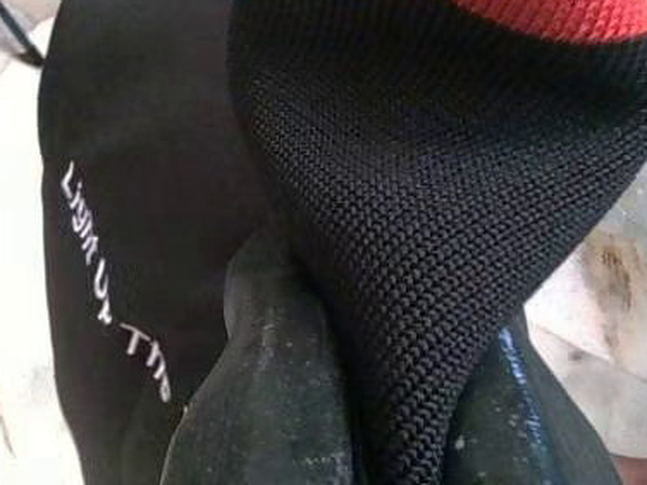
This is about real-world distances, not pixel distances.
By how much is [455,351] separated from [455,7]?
3.1 centimetres

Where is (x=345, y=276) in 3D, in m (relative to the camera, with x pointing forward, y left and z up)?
(0.064, -0.002, -0.003)

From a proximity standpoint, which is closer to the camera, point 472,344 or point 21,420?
point 472,344

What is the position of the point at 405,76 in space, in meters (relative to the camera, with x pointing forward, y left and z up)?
(0.067, -0.008, 0.016)

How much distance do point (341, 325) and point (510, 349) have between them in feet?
0.05

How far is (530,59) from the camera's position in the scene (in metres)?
0.06

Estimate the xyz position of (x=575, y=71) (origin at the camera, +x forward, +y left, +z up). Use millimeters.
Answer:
(61, -22, 15)

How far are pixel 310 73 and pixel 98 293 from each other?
0.551 feet

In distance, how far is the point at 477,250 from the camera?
6.2cm

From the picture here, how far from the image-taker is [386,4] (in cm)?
6.5

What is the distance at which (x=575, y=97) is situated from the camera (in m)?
0.06

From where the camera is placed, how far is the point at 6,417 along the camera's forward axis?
788 mm

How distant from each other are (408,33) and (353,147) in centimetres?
1.2

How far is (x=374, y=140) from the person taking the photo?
6.7 centimetres

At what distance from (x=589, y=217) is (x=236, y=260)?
1.52 inches

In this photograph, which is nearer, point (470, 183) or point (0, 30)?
point (470, 183)

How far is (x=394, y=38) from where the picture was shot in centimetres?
6.6

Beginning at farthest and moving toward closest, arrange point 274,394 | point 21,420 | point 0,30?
point 0,30 > point 21,420 > point 274,394

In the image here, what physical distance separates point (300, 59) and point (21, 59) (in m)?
1.12

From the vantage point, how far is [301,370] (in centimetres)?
6.0

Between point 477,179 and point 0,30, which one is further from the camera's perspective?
point 0,30

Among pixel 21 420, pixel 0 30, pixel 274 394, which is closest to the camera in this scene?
pixel 274 394

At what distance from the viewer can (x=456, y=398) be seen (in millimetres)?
61
